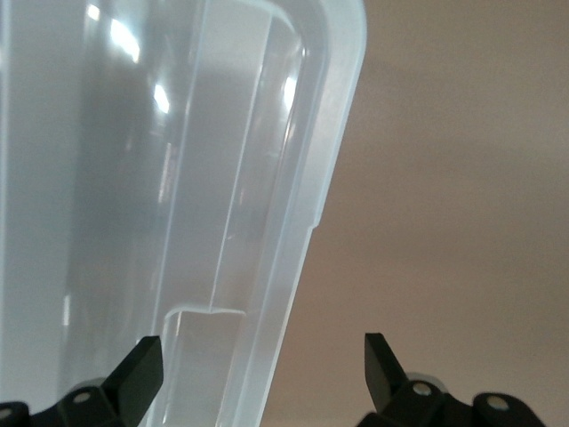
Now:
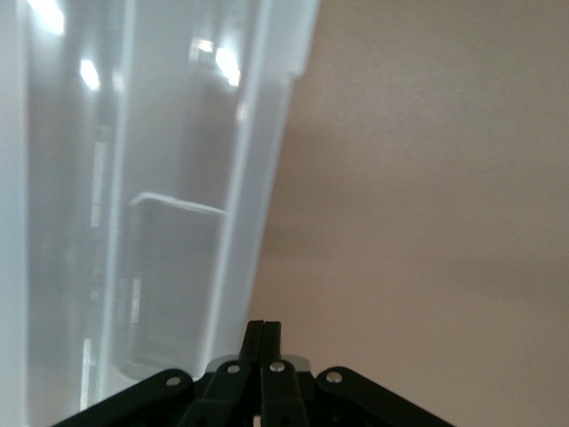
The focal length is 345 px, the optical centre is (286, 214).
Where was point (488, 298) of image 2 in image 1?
[406, 309]
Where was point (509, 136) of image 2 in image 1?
[422, 186]
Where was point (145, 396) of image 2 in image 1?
on the gripper
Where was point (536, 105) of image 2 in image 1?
[440, 163]
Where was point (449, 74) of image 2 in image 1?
[378, 138]
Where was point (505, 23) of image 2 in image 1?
[418, 101]
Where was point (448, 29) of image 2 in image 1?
[378, 103]
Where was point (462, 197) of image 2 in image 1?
[388, 233]
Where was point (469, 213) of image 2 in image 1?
[393, 246]
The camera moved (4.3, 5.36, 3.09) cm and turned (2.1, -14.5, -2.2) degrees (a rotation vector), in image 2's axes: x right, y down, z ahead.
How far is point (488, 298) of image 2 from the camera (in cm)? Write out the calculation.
In image 1: (406, 309)
Lens distortion: small
Corrected for the turn = (406, 309) rotated by (-2.1, 14.5, 2.2) degrees = (513, 344)
Shift in y = 344 - 298 = 46 px
Pixels from centre = 344 - 214 = 130 px
Depth = (focal length * move down - pixels from centre * move ahead) / shift = (345 * 5.36 - 130 * 3.09) / 46 = (1849.2 - 401.7) / 46 = 1447.5 / 46 = 31.5 cm
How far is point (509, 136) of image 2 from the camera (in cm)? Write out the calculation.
In image 1: (422, 186)
Lens distortion: small
Corrected for the turn = (422, 186) rotated by (-2.1, 14.5, 2.2) degrees = (537, 203)
Shift in y = 203 - 136 = 67 px
Pixels from centre = 203 - 214 = -11 px
Depth = (focal length * move down - pixels from centre * move ahead) / shift = (345 * 5.36 - (-11) * 3.09) / 67 = (1849.2 - (-33.99)) / 67 = 1883.19 / 67 = 28.1 cm
